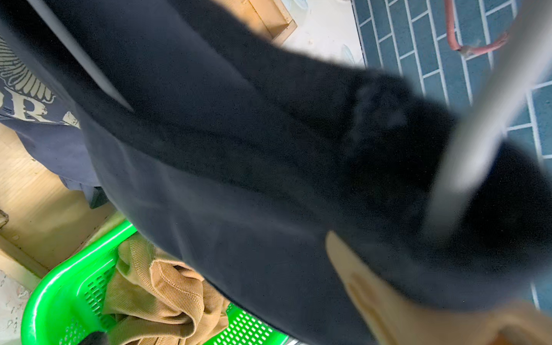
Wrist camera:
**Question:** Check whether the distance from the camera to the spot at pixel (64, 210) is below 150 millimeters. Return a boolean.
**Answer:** False

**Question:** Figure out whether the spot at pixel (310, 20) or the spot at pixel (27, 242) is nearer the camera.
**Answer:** The spot at pixel (27, 242).

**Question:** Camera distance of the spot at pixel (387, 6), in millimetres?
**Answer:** 742 millimeters.

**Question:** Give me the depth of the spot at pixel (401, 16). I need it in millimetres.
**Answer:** 725 millimeters.

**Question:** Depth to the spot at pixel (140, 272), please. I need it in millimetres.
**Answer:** 275 millimeters.

